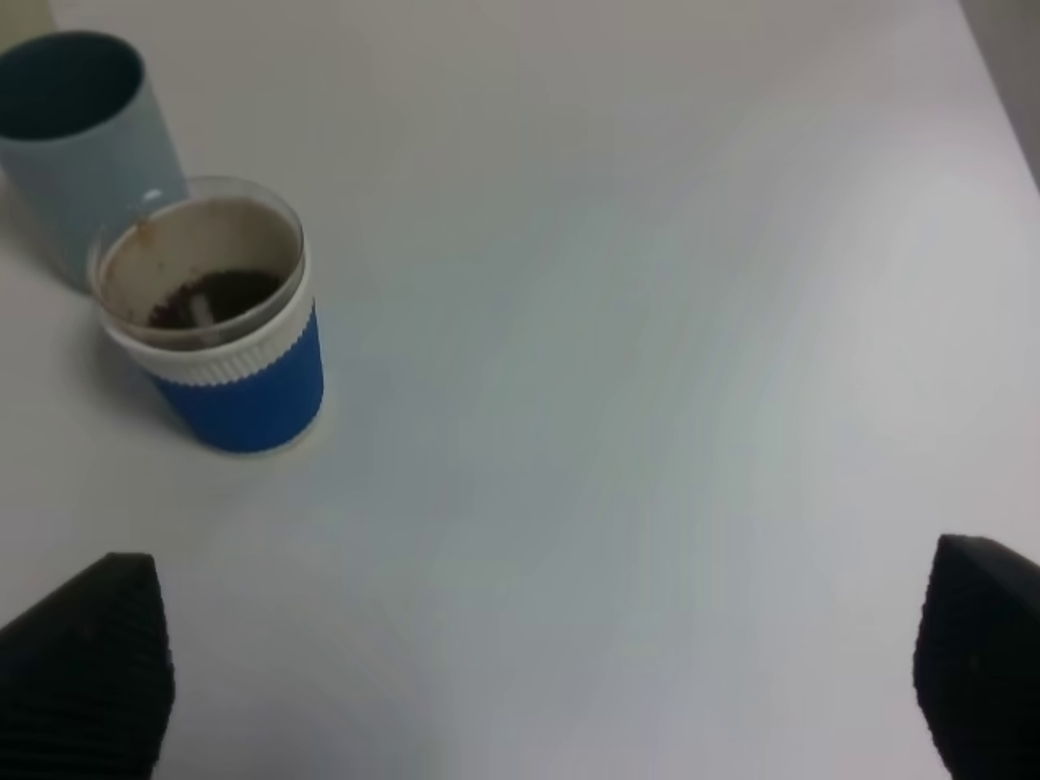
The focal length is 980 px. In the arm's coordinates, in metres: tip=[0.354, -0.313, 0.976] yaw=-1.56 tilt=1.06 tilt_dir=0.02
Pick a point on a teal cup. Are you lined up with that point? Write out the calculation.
Teal cup: pixel (83, 140)
Spot straight below the gripper: below the picture
Gap right in the picture ≈ -0.173 m
Gap up in the picture ≈ 0.267 m
Picture right, in the arm's axes = (cos(yaw), sin(yaw)) = (cos(-1.56), sin(-1.56)) = (0.011, -1.000)
Picture up, in the arm's axes = (-sin(yaw), cos(yaw)) = (1.000, 0.011)
Move = gap right × picture right + gap up × picture up = -0.173 × (0.011, -1.000) + 0.267 × (1.000, 0.011) = (0.265, 0.176) m
Goal = tip + move = (0.354, -0.313) + (0.265, 0.176) = (0.619, -0.137) m
Distance to move = √(0.265² + 0.176²) = 0.318 m
Lined up (within 0.02 m)? 0.318 ≥ 0.02, so no
